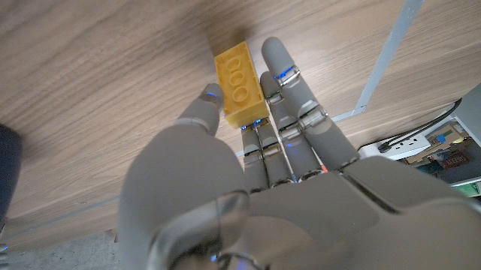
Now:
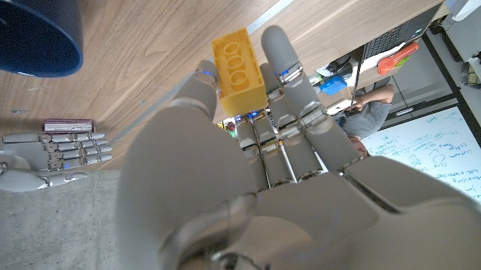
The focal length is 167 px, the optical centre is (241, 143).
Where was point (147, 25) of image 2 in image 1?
[100, 163]
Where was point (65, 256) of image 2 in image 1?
out of view
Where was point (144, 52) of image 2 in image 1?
[92, 176]
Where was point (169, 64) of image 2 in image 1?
[119, 182]
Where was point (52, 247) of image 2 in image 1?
out of view
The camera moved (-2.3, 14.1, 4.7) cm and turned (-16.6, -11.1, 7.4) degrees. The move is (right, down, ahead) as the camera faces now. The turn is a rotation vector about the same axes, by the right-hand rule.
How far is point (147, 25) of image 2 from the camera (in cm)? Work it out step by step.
In image 1: (100, 163)
Lens distortion: small, but non-square pixels can throw off triangulation
Estimated depth ≈ 25.7 cm
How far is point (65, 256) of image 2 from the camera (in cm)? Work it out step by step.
In image 1: out of view, so can't triangulate
Estimated depth ≈ 65.8 cm
